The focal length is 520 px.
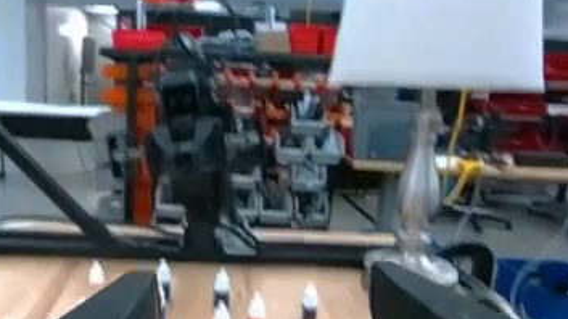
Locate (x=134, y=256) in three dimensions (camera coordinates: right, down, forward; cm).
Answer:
(-22.4, 14.6, 75.4)

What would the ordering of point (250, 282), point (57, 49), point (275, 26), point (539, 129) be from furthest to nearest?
point (57, 49) > point (539, 129) > point (275, 26) > point (250, 282)

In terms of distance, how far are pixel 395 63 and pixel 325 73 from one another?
1746mm

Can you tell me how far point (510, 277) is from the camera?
2.667m

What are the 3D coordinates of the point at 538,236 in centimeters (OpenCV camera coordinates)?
(162.9, 50.3, 358.9)

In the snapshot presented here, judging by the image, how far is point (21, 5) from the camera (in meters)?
4.411

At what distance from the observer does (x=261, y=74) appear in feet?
7.629

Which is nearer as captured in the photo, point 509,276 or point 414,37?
point 414,37

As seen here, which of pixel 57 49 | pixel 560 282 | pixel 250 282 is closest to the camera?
pixel 250 282

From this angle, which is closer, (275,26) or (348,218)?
(275,26)

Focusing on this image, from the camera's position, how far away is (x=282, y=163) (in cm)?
237.0

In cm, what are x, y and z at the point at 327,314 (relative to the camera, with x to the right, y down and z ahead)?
(5.1, 18.9, 63.7)

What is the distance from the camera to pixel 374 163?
2.332 meters

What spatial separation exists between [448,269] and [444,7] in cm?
34.1

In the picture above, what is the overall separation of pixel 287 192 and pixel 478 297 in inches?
68.36

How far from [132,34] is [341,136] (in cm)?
111.6

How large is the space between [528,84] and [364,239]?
1.299 feet

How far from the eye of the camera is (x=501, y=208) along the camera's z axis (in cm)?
412.8

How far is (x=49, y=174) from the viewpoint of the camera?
734mm

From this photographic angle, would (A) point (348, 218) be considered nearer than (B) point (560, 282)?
No

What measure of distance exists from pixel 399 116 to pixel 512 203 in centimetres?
242.8

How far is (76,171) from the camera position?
138.98 inches

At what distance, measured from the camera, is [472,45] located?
1.996ft
